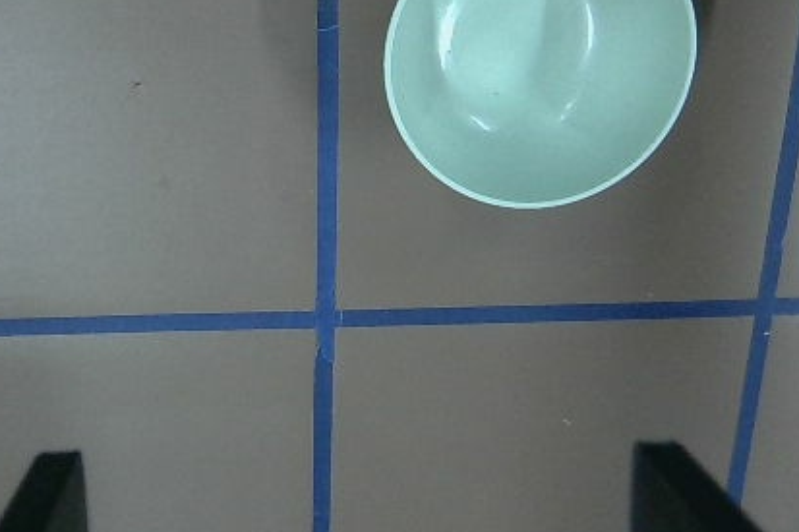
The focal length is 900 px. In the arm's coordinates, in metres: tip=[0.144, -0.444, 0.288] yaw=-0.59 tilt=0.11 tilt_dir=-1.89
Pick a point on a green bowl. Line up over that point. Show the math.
Green bowl: pixel (542, 35)
Where the gripper would land: (292, 130)
Error right in the picture ≈ 0.122 m
Error up in the picture ≈ 0.044 m
Picture right, in the arm's axes = (cos(yaw), sin(yaw)) = (cos(-0.59), sin(-0.59)) = (0.831, -0.556)
Picture up, in the arm's axes = (-sin(yaw), cos(yaw)) = (0.556, 0.831)
Move = error right × picture right + error up × picture up = 0.122 × (0.831, -0.556) + 0.044 × (0.556, 0.831) = (0.126, -0.031) m
Target = tip + move = (0.144, -0.444) + (0.126, -0.031) = (0.270, -0.475) m
Distance to move = √(0.126² + (-0.031)²) = 0.130 m
Lined up already (within 0.02 m)? 0.130 ≥ 0.02, so no
